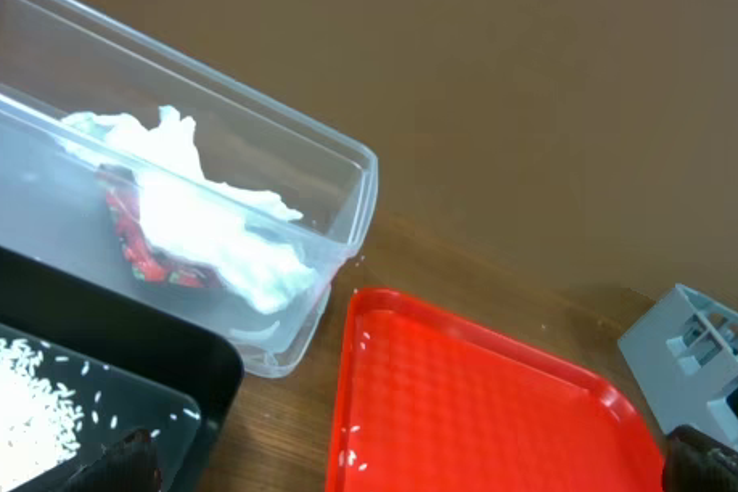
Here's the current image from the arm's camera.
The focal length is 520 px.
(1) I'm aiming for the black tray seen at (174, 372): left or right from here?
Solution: Left
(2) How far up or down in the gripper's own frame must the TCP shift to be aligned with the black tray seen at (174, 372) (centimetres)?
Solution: Down by 10.1 cm
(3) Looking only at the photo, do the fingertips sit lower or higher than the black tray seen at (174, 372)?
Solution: Lower
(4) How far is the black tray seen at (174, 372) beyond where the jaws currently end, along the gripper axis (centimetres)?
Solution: ~15.7 cm
